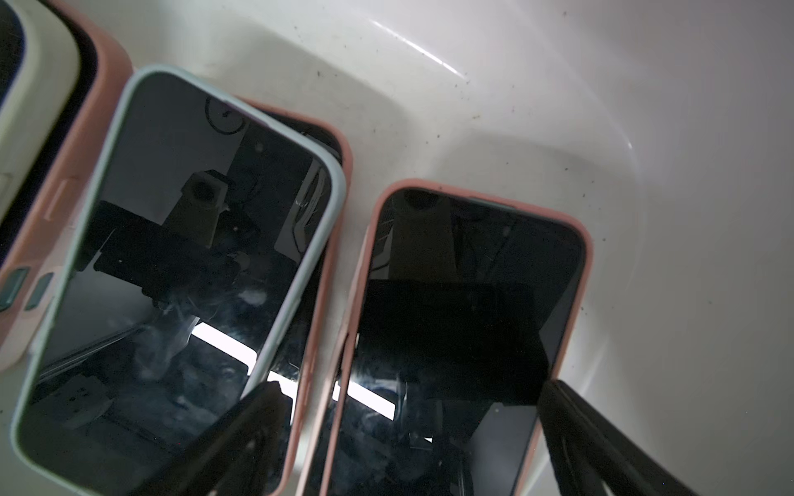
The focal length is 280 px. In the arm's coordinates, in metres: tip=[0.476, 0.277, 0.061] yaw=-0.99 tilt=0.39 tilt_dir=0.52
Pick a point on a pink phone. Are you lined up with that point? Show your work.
Pink phone: at (448, 431)
Where the gripper would land: (405, 394)
Offset right in the picture ≈ 0.015 m
Offset up in the picture ≈ -0.013 m
Picture right, in the arm's axes = (cos(yaw), sin(yaw)) = (cos(-0.99), sin(-0.99)) = (0.549, -0.836)
Picture up, in the arm's axes = (-sin(yaw), cos(yaw)) = (0.836, 0.549)
Move = offset right × picture right + offset up × picture up = 0.015 × (0.549, -0.836) + (-0.013) × (0.836, 0.549) = (-0.003, -0.020) m
Target = tip + move = (0.476, 0.277) + (-0.003, -0.020) = (0.473, 0.257) m
Distance to move = √((-0.003)² + (-0.020)²) = 0.02022 m
Lined up (within 0.02 m)? 0.02022 ≥ 0.02, so no
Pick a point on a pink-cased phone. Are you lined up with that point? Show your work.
Pink-cased phone: at (78, 157)
Where the gripper would land: (405, 394)
Offset right in the picture ≈ -0.113 m
Offset up in the picture ≈ 0.078 m
Picture right, in the arm's axes = (cos(yaw), sin(yaw)) = (cos(-0.99), sin(-0.99)) = (0.549, -0.836)
Picture up, in the arm's axes = (-sin(yaw), cos(yaw)) = (0.836, 0.549)
Move = offset right × picture right + offset up × picture up = -0.113 × (0.549, -0.836) + 0.078 × (0.836, 0.549) = (0.003, 0.137) m
Target = tip + move = (0.476, 0.277) + (0.003, 0.137) = (0.479, 0.414) m
Distance to move = √(0.003² + 0.137²) = 0.137 m
Lined up (within 0.02 m)? 0.137 ≥ 0.02, so no
